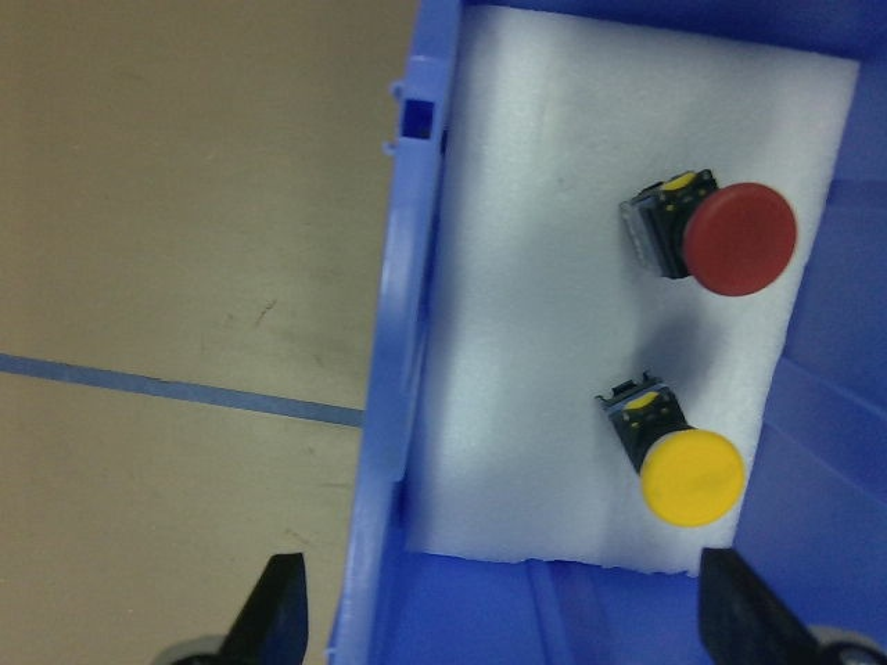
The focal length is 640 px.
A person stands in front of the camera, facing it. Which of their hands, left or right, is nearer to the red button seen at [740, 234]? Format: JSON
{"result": "left"}
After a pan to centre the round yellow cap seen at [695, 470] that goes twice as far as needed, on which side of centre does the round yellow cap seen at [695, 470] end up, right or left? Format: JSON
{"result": "left"}
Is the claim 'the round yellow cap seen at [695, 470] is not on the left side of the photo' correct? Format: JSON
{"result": "yes"}
